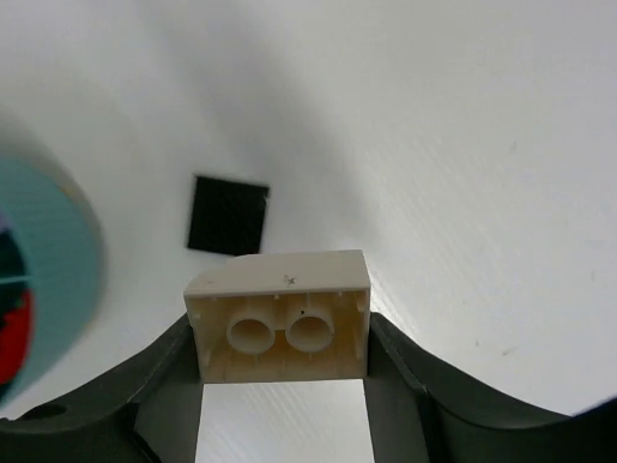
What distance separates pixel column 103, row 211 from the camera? about 29.8 centimeters
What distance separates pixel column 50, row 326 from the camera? about 22.0 centimeters
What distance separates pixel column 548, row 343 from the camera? about 31.7 centimeters
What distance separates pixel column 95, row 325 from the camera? about 30.4 centimeters
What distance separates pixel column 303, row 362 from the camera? about 12.6 centimeters
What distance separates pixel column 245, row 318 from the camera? about 11.6 centimeters
